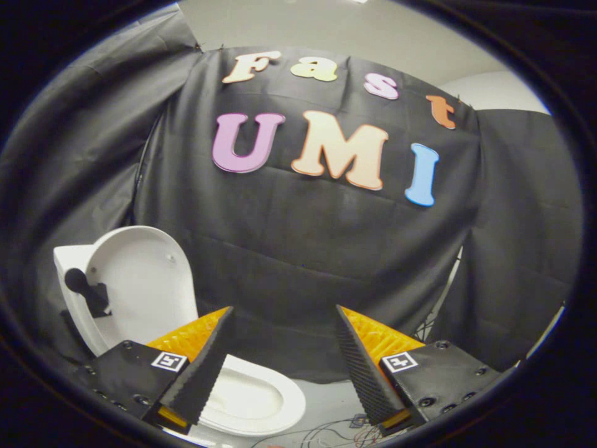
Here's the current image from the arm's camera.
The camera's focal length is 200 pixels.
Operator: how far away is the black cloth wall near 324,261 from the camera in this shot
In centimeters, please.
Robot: 72.3 centimeters
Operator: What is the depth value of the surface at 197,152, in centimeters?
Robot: 73.7 centimeters
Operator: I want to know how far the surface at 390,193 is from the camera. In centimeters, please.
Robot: 70.2 centimeters
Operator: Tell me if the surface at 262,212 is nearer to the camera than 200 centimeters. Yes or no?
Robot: yes
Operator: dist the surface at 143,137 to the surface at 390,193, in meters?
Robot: 1.041 meters
